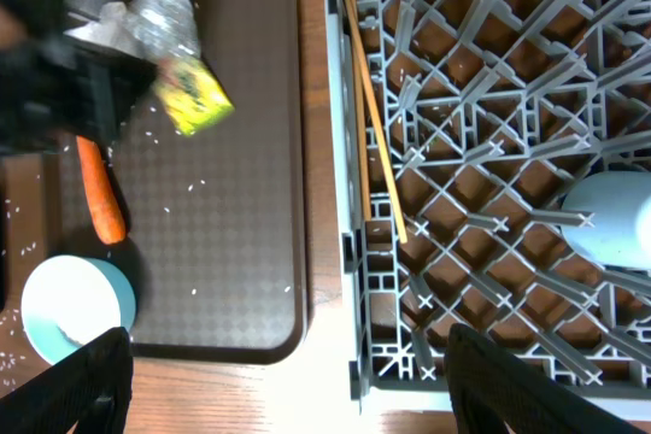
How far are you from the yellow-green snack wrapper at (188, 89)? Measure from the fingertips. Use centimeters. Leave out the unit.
35.6
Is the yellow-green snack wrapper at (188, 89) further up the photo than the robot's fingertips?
yes
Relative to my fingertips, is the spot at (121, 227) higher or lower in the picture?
higher
